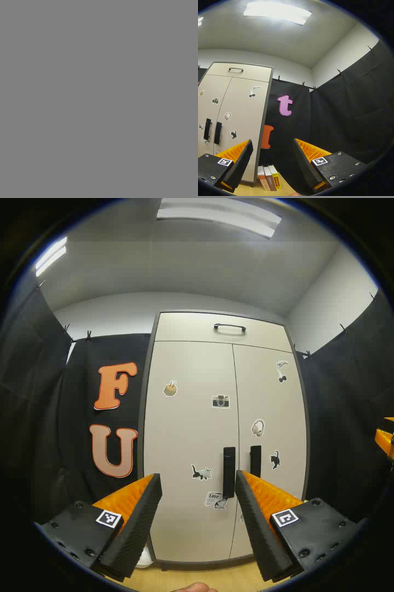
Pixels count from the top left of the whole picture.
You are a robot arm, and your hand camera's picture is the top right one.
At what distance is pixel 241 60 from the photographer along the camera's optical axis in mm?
1656

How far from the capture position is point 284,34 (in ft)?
5.169

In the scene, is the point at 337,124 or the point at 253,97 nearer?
the point at 253,97

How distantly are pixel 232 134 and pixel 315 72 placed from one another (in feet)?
8.119

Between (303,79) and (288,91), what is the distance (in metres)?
1.193

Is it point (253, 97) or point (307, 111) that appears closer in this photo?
point (253, 97)

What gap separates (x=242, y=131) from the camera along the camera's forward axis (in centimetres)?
36.3

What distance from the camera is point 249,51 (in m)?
1.923

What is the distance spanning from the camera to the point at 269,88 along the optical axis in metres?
0.544

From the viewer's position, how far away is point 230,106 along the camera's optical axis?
39.4 cm

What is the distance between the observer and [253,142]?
0.358 meters

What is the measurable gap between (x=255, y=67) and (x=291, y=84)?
0.752 m

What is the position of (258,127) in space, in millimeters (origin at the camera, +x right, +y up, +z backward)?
(-191, -179, -408)

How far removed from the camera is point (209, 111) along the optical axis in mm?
319

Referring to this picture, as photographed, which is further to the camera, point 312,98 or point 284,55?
point 284,55

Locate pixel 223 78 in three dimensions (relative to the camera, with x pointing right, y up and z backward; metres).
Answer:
(-0.506, 0.174, -0.452)

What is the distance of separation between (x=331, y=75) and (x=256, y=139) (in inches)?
74.03
